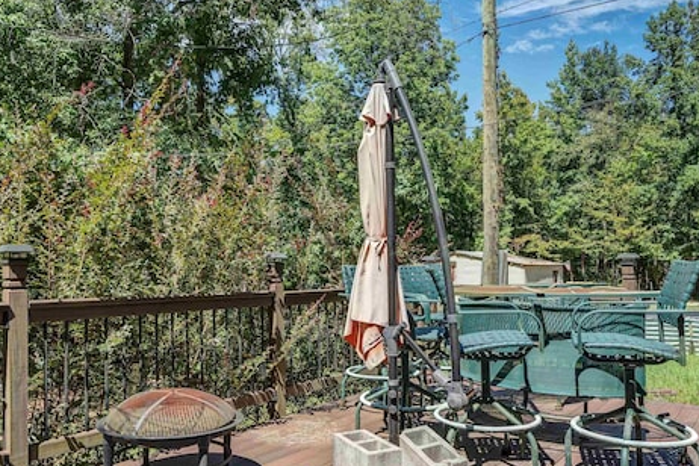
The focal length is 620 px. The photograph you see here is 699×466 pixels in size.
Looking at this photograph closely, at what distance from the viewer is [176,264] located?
432 centimetres

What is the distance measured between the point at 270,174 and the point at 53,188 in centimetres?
243

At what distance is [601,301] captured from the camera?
169 inches

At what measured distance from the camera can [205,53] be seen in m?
10.5

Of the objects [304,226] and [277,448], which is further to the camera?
[304,226]

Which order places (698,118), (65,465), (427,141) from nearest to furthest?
1. (65,465)
2. (427,141)
3. (698,118)

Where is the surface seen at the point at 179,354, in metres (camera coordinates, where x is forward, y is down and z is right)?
(4.39, 0.87, -1.22)

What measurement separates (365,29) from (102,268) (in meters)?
14.3

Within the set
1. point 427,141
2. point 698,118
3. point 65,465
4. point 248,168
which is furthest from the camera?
point 698,118

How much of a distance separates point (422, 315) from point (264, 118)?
618 cm

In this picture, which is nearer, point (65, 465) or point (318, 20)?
point (65, 465)

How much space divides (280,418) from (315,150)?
29.3 feet

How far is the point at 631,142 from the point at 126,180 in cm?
2868

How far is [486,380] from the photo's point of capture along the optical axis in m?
3.47

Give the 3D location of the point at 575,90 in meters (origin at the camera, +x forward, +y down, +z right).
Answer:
(33.23, -7.69, 12.14)

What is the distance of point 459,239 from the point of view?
23251mm

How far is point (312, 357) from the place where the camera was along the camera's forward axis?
18.6 feet

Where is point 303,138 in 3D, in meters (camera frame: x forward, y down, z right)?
(12.53, -1.93, -0.95)

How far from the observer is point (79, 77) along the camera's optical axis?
988cm

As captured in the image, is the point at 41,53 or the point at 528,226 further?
the point at 528,226

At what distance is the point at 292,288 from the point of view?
735 cm

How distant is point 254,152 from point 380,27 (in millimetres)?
10161

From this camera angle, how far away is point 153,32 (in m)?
9.91
